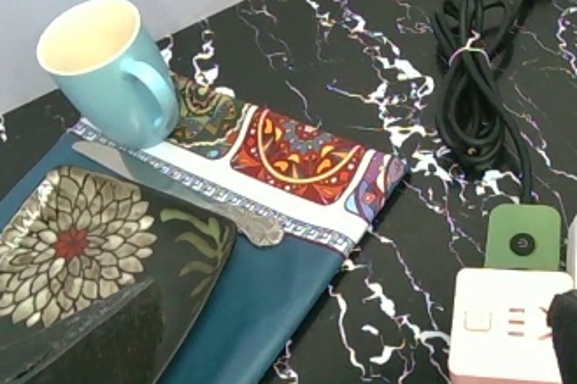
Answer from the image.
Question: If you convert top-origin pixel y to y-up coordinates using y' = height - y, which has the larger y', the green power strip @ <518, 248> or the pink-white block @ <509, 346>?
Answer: The green power strip.

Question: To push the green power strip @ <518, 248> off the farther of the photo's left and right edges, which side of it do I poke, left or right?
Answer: Right.

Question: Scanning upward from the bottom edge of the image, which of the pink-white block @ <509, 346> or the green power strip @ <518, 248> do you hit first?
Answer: The pink-white block.

